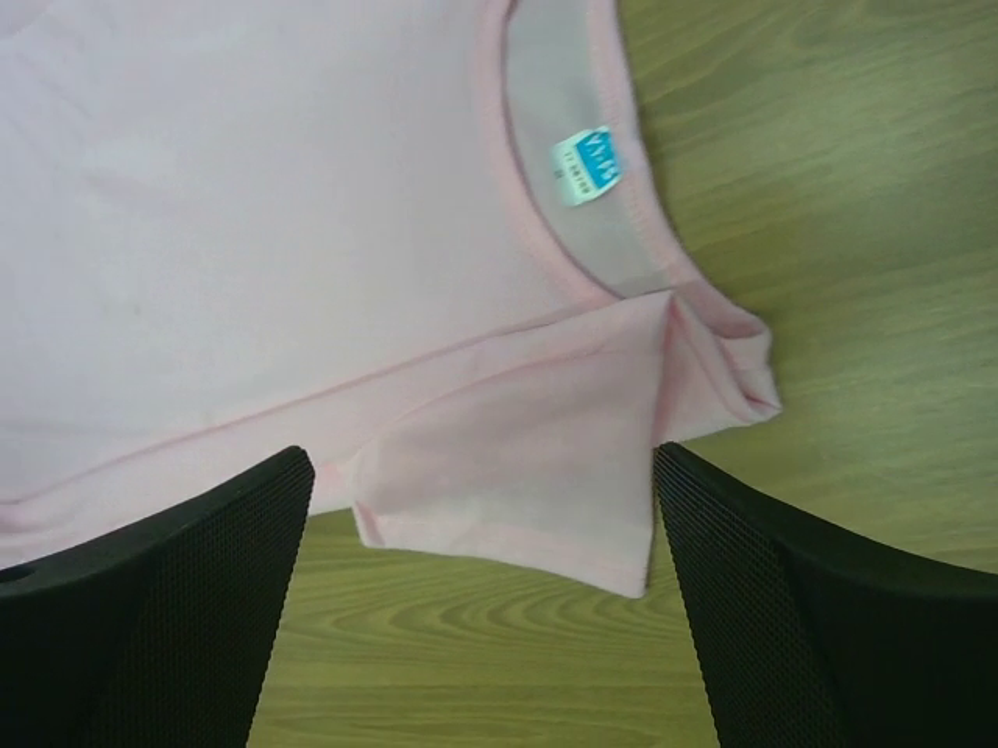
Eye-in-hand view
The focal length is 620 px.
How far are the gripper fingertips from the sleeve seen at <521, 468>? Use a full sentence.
Distance from the claw tips to the sleeve seen at <521, 468> is estimated at 5.3 inches.
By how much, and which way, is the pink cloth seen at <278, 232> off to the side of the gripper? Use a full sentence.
Relative to the jaws, the side-to-side position of the pink cloth is 4.2 inches to the left.
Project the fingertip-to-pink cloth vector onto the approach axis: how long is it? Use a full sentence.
Looking down the gripper's axis, the fingertips are behind the pink cloth by 6.9 inches.
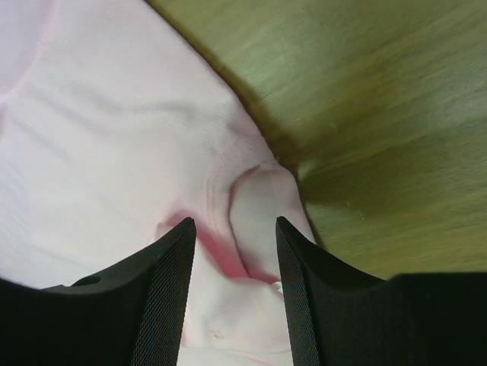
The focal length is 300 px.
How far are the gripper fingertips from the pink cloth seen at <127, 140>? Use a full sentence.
Distance from the claw tips to the pink cloth is estimated at 3.6 inches.
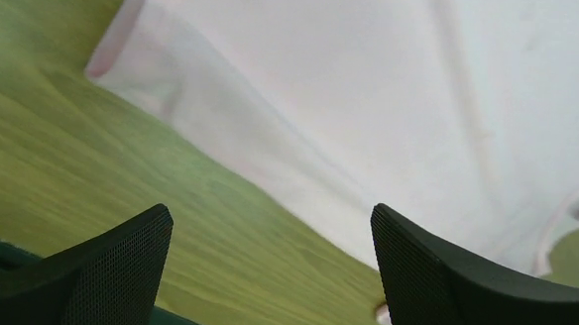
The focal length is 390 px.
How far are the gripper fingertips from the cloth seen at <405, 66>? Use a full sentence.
Distance from the claw tips to the cloth is estimated at 7.8 inches.
